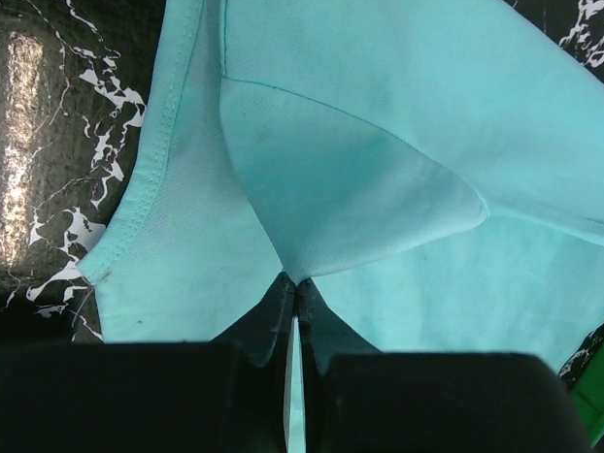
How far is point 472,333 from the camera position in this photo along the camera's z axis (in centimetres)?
38.1

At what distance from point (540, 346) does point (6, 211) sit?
539mm

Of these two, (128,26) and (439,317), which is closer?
(128,26)

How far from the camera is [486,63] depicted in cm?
23.3

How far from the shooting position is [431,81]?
0.739 feet

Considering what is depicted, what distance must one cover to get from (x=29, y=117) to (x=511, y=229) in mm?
343

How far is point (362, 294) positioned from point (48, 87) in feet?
0.760

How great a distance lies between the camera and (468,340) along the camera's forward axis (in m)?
0.385

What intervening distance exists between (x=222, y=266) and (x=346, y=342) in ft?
0.535

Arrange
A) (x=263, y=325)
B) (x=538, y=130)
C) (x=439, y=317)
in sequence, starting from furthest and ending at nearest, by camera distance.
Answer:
(x=439, y=317)
(x=538, y=130)
(x=263, y=325)

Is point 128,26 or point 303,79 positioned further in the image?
point 303,79

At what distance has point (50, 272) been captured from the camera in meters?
0.194

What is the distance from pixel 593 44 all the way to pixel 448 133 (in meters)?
0.126

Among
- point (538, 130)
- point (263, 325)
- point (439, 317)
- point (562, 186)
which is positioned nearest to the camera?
point (263, 325)

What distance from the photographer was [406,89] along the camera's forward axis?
22.1cm

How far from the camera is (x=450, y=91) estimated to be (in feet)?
0.763

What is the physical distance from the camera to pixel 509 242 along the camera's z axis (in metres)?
0.333

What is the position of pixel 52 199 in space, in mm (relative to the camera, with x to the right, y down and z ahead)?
(-119, -13, 179)

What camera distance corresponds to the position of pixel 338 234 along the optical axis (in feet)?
0.524

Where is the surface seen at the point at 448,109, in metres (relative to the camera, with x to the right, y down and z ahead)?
(0.092, -0.074, 0.238)

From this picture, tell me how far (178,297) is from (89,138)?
104mm

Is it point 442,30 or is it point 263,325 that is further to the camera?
point 442,30

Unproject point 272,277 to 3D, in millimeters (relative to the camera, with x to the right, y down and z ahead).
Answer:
(-20, 34, 251)
